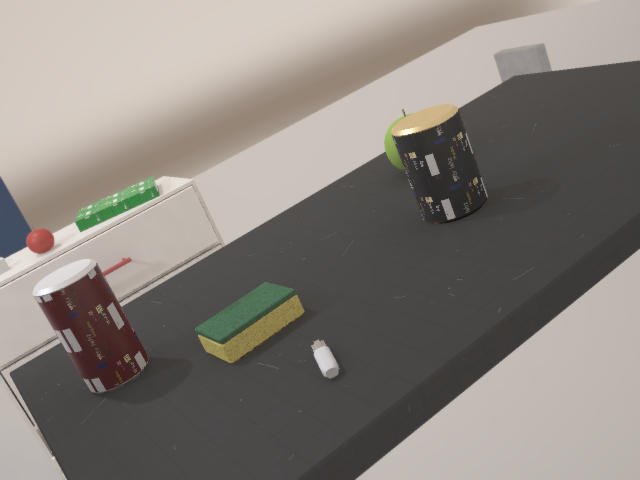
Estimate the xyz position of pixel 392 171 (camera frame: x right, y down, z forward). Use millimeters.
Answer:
(102, -96, 1027)

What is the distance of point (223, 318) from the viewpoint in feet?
2.31

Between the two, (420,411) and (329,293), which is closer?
(420,411)

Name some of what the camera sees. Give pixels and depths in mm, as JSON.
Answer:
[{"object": "can", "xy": [440, 164], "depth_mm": 749}]

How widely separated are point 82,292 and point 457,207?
1.260 feet

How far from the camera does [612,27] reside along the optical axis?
15.016 ft

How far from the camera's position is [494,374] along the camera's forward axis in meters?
1.77

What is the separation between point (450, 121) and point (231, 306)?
28.8cm

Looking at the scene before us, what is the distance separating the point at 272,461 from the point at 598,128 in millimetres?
577

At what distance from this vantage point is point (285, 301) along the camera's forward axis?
0.70m

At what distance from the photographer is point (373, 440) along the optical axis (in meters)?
0.51

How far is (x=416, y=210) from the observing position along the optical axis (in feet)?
2.79

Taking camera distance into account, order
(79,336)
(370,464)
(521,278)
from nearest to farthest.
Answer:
(370,464) → (521,278) → (79,336)

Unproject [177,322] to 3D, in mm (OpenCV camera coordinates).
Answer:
(-160, 93, 823)

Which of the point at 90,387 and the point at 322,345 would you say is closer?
the point at 322,345

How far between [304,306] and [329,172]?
3377 millimetres

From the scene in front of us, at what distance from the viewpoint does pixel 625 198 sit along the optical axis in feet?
2.19

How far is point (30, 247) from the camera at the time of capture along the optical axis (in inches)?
66.34
